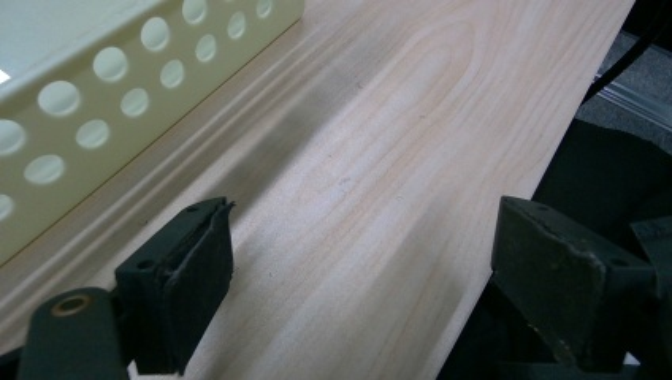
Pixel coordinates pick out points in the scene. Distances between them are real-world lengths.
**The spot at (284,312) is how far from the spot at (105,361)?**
approximately 61 mm

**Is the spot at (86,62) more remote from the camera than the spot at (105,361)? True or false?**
true

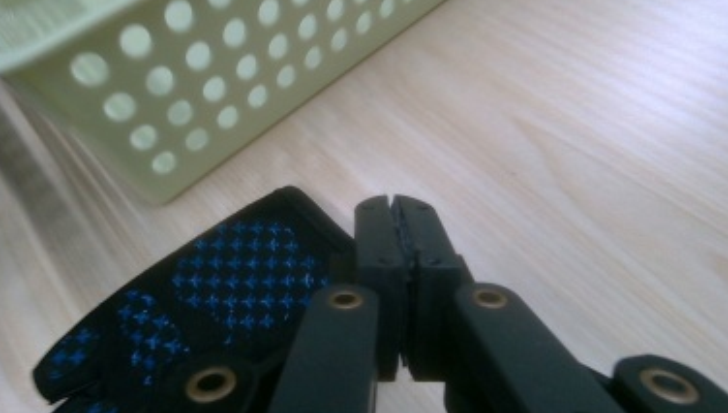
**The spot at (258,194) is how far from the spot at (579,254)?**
approximately 125 mm

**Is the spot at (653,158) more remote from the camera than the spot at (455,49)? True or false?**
false

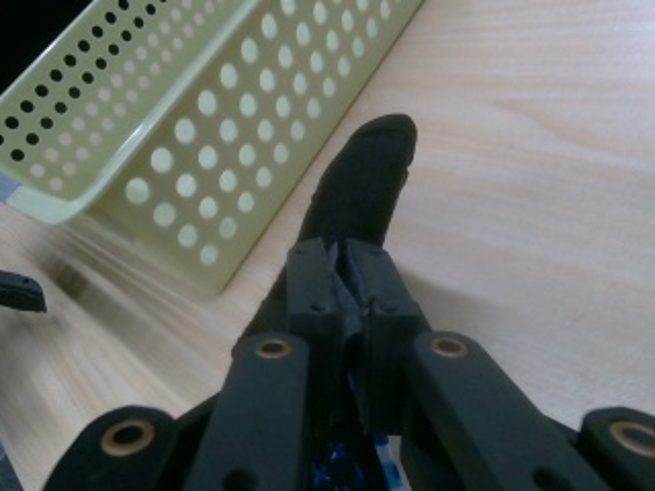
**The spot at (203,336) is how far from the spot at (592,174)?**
approximately 170 mm

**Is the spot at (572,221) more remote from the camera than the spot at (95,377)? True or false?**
false

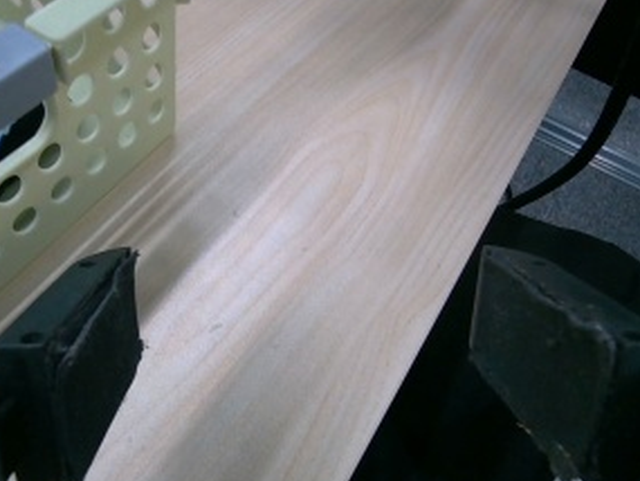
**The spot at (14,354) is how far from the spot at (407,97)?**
approximately 212 mm

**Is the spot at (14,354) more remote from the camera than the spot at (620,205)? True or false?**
false

